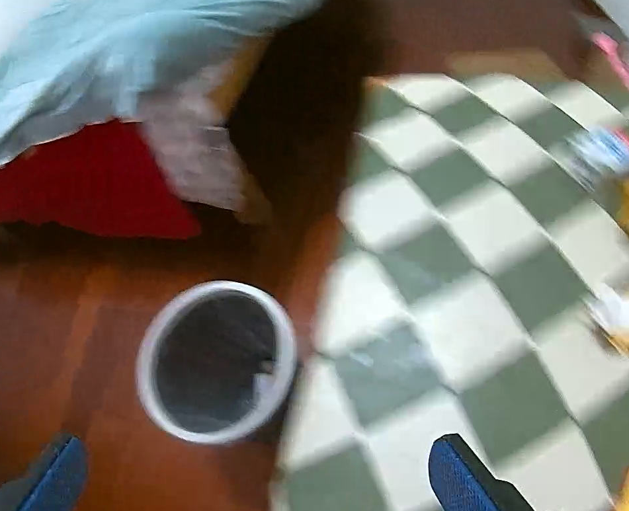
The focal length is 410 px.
Taking depth into account, what's the distance between the spot at (594, 205) and the spot at (551, 236)? Roughly is fine.
=> 0.07 m
Taking depth into account, what's the distance between the spot at (102, 174) and the spot at (249, 160)? Roughly is fine.
=> 0.47 m
Taking depth into account, what's the distance between the spot at (595, 440) and the spot at (6, 36)? Roughly is fine.
=> 2.57 m
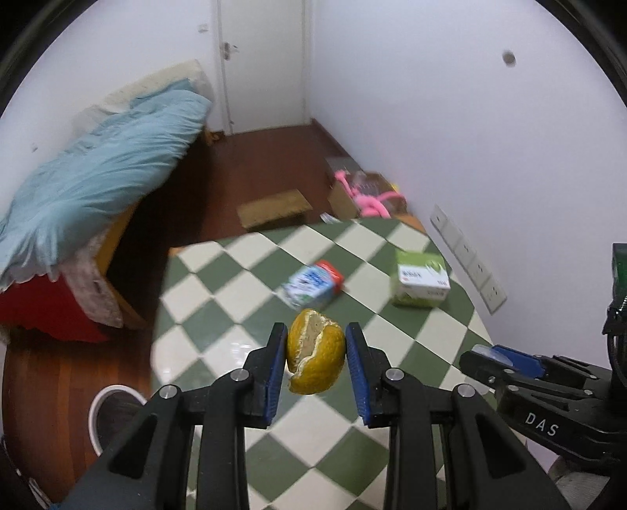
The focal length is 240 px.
Taking depth into account, what's the distance between the spot at (224, 388) and the spot at (301, 233)? Roughly is fine.
=> 0.46 m
Taking depth into account, what's the distance between the spot at (189, 175) and the spot at (420, 316)? Roughly is fine.
=> 1.83 m
Taking depth into account, what's the distance between the spot at (268, 323) and the spot at (184, 107)? Roughly is fine.
=> 1.75 m
